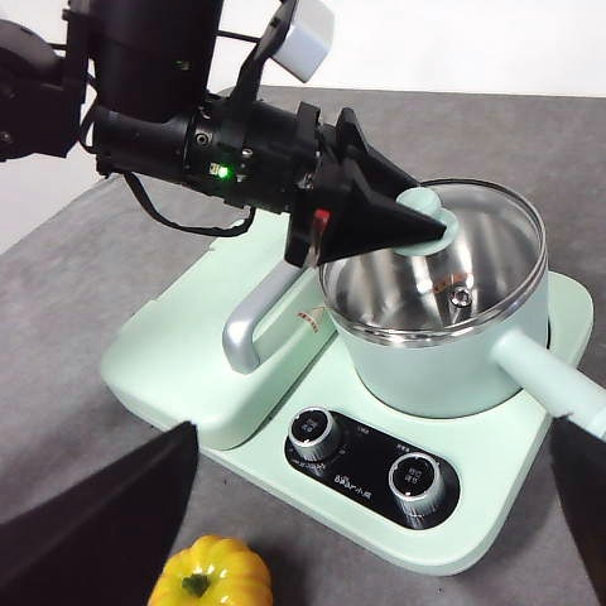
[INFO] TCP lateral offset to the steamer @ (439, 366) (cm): 4.1 right
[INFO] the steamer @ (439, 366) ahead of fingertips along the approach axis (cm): 21.2
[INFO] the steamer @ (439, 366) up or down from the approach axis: down
